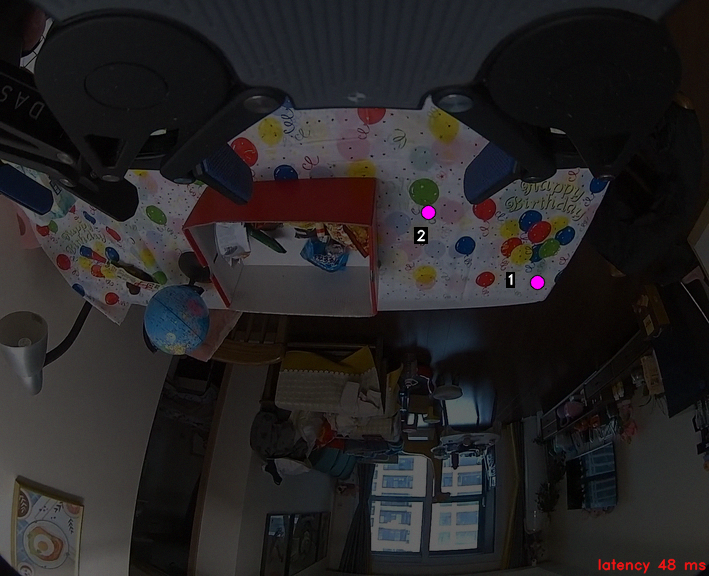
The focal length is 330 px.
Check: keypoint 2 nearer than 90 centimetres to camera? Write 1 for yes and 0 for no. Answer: 1
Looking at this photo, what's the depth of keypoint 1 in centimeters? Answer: Around 60.6 centimetres.
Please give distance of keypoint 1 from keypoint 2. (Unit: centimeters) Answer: About 29.5 centimetres, straight-line.
